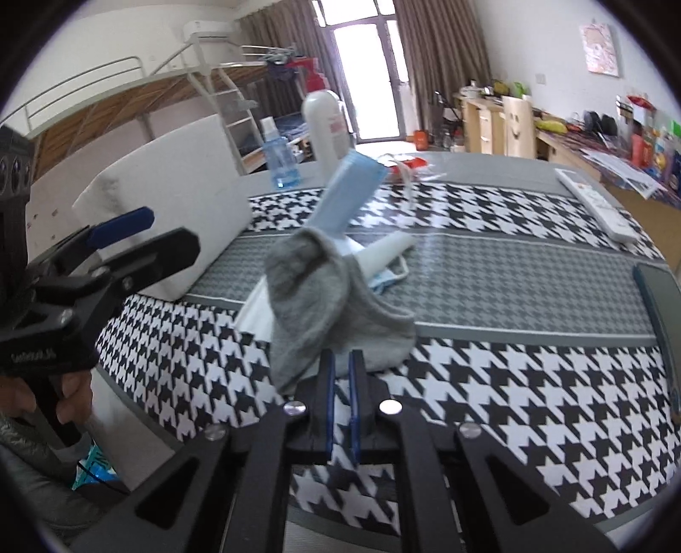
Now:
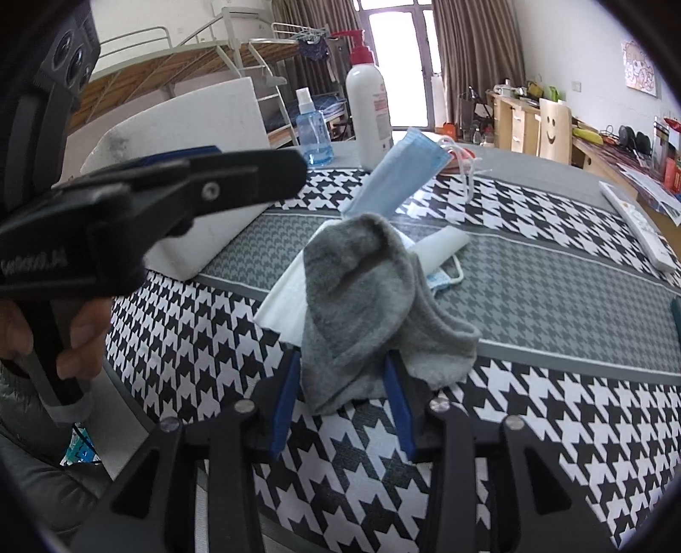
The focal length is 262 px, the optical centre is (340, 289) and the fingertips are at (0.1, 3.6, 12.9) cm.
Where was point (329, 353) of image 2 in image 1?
[289, 341]
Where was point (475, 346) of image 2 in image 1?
[412, 326]
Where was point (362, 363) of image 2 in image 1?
[316, 347]
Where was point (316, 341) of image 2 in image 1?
[278, 332]
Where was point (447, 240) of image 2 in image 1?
[392, 243]
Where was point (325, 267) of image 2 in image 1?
[279, 273]
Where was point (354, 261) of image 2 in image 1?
[302, 265]
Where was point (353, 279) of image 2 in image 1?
[303, 280]
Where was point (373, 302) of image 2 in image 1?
[319, 297]
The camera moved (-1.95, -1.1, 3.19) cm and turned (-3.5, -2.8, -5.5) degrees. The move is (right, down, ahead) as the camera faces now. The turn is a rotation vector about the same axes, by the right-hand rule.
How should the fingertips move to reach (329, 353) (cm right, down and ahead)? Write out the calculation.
Match in image 1: (289, 341)
Lens distortion: small
Corrected for the turn = (289, 341) rotated by (3.5, 2.8, 5.5) degrees = (299, 320)
Disparity in y = 320 - 353 = -33 px
Pixels from centre = 320 - 289 = 31 px
Depth = (focal length * move down - pixels from centre * move ahead) / disparity = (262 * (-1.1) - 31 * 3.19) / (-33) = (-288.2 - 98.89) / (-33) = -387.09 / (-33) = 11.7 cm
Right of the camera = (x - centre x) * depth / focal length = (329 - 340) * 11.7 / 262 = -0.5 cm
Down from the camera = (y - centre y) * depth / focal length = (353 - 289) * 11.7 / 262 = 2.9 cm
Offset = (right, down, depth) - fingertips = (-0.5, 2.9, 11.7) - (0.1, 3.6, 12.9) = (-0.6, -0.7, -1.2) cm
Between the fingers? maybe
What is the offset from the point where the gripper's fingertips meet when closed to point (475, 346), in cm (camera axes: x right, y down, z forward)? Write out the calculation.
Match in image 1: (412, 326)
Lens distortion: too large to triangulate
Depth: about 11.8 cm
Right of the camera: about 6.8 cm
Down from the camera: about 2.8 cm
Offset = (right, down, depth) - fingertips = (6.8, 2.8, 11.8) - (0.1, 3.6, 12.9) = (6.7, -0.8, -1.1) cm
Between the fingers? no
